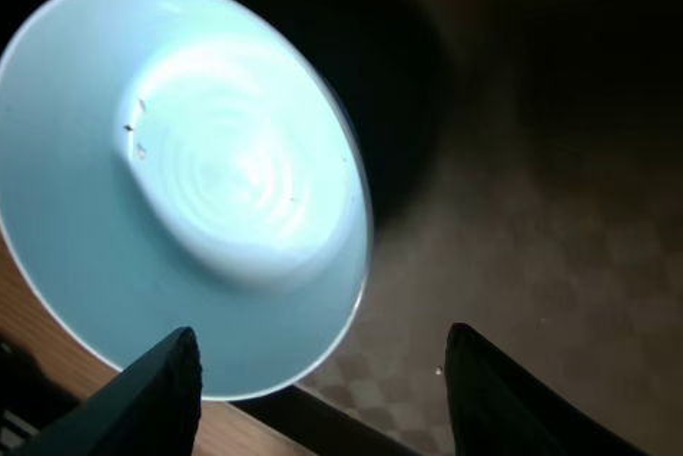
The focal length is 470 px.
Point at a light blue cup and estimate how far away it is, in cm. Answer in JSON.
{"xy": [178, 188], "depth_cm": 17.4}
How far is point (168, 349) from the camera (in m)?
0.079
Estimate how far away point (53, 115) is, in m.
0.145
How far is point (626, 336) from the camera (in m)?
0.144
